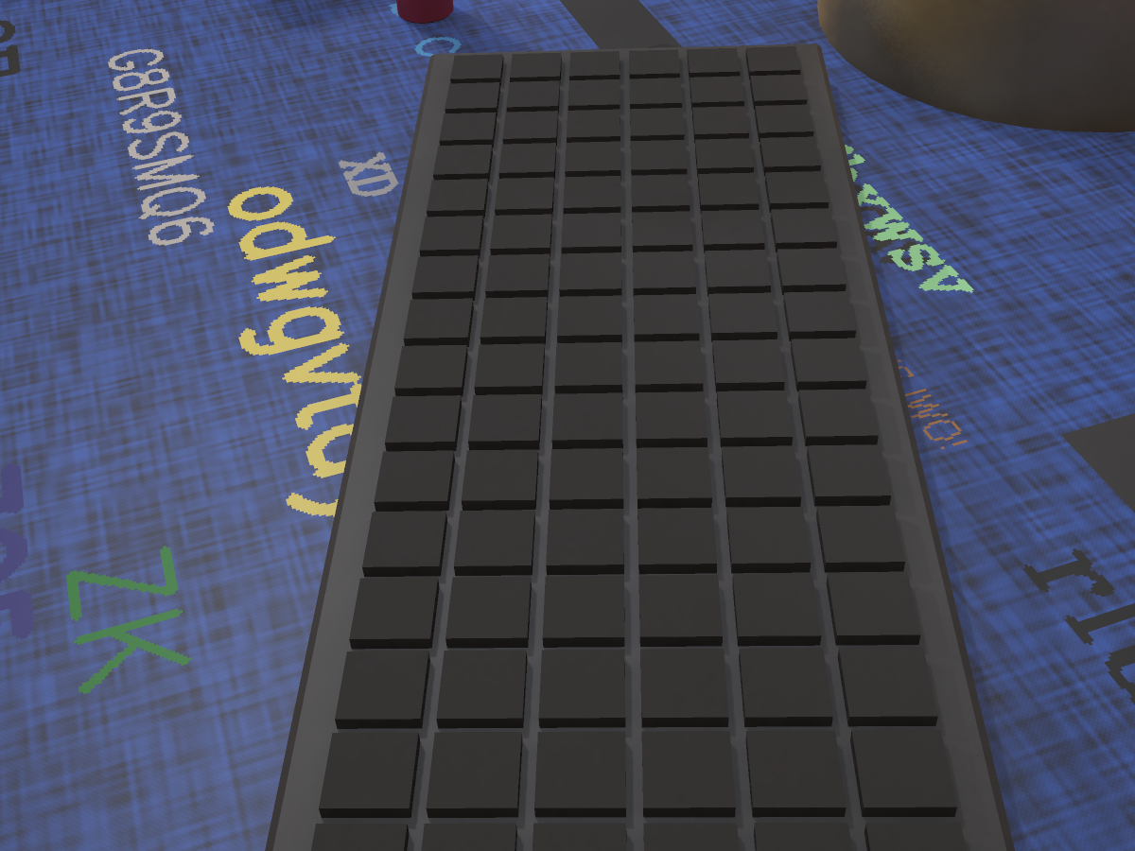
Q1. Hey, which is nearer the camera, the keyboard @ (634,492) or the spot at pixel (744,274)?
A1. The keyboard @ (634,492) is in front.

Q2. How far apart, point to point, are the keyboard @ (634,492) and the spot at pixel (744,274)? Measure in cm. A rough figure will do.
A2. I get 8 centimetres.

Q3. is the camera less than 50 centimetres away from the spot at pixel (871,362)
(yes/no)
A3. yes

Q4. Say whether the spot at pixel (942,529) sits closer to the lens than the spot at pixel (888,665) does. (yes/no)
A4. no

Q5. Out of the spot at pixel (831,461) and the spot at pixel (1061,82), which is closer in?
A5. The spot at pixel (831,461), by the look of it.

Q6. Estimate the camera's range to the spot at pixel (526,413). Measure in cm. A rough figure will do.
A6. About 32 centimetres from the camera.

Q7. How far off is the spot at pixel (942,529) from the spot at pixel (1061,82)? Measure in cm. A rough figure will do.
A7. roughly 18 centimetres

